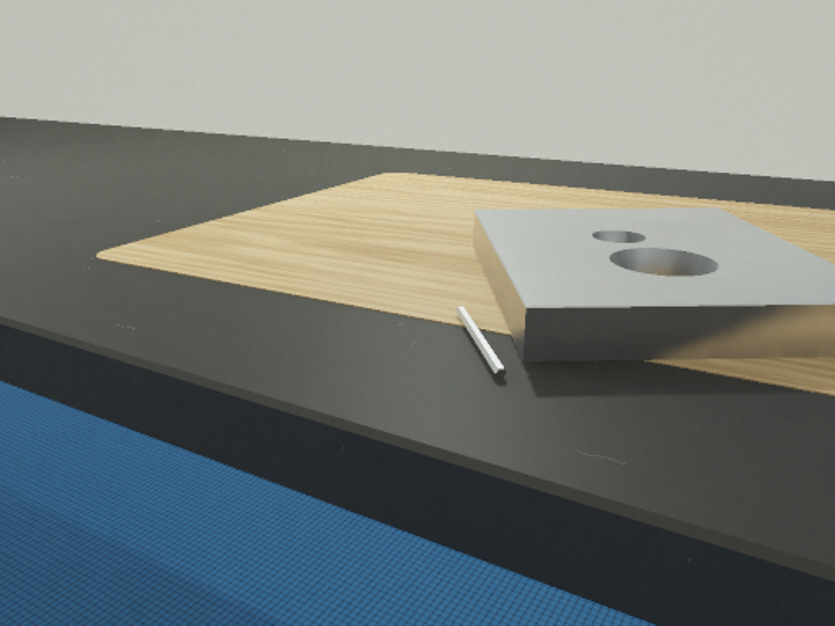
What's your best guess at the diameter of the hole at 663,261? 0.040 m
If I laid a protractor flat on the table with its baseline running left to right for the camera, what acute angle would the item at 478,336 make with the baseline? 81 deg
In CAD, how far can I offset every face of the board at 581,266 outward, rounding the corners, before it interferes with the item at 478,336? 0.009 m
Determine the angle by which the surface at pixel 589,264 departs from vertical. 90 deg
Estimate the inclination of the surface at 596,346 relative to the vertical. 0 deg
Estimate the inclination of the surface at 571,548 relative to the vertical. 0 deg
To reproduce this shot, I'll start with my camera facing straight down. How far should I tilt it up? 70 deg
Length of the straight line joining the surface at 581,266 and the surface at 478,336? 0.053 m
